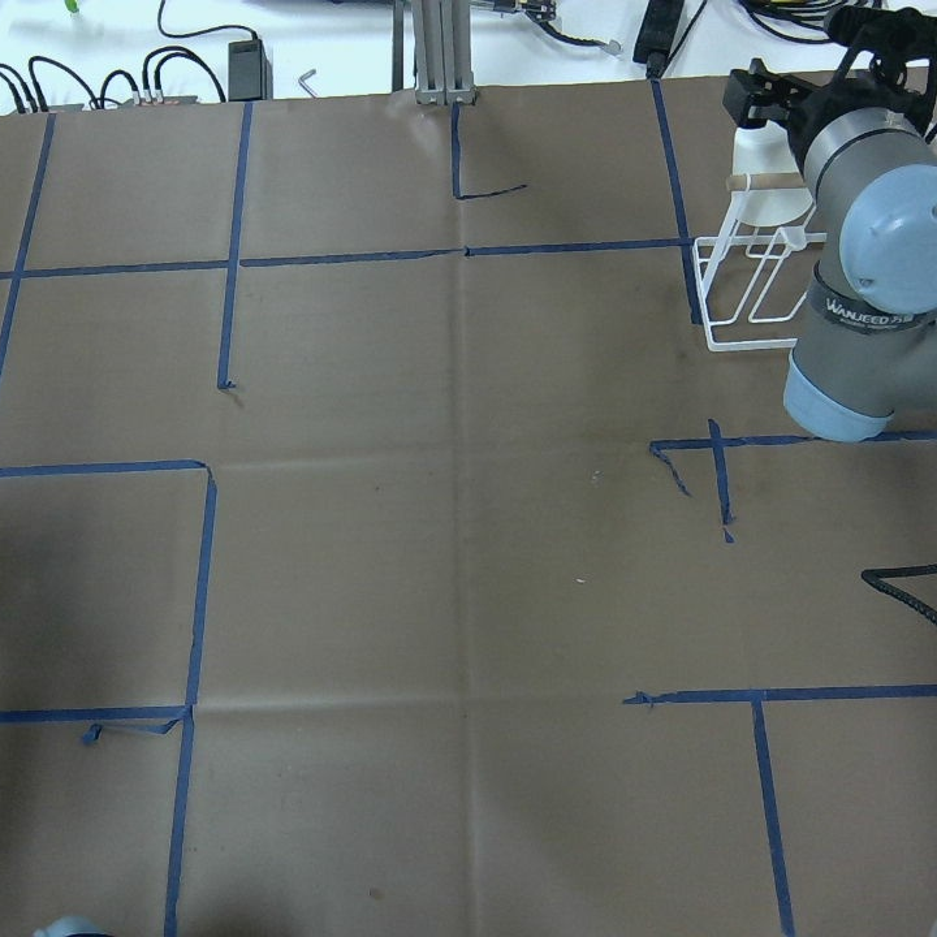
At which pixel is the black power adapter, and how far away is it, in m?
(250, 76), 1.193 m
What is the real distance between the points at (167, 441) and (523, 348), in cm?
37.3
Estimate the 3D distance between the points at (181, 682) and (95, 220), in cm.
54.9
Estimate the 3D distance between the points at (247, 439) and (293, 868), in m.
0.398
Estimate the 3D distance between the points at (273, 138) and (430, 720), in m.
0.695
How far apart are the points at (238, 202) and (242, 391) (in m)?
0.245
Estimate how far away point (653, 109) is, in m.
1.047
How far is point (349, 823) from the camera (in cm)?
74.9
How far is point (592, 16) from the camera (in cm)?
122.9
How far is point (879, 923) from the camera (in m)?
0.703
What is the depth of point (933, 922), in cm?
70.0
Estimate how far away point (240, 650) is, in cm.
81.8
